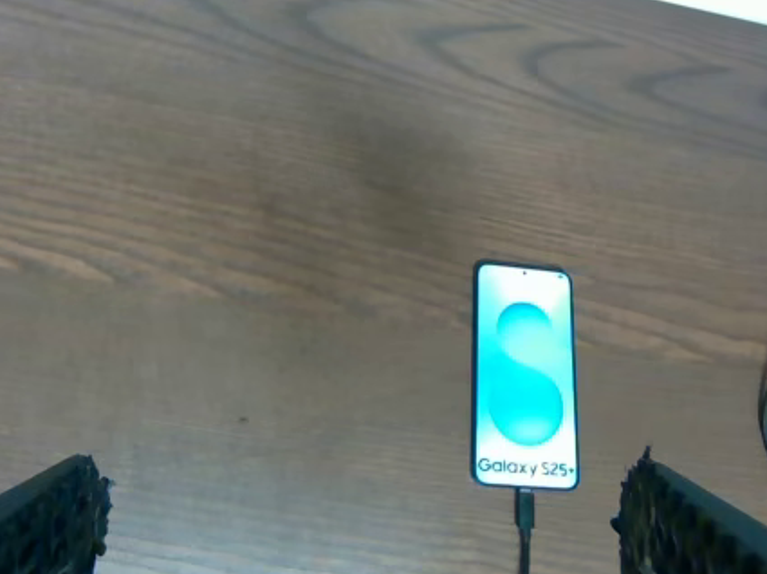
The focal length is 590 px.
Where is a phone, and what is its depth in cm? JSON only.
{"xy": [527, 455], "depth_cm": 39.9}
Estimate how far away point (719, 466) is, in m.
0.427
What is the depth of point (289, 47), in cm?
47.0
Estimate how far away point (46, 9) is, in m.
0.442
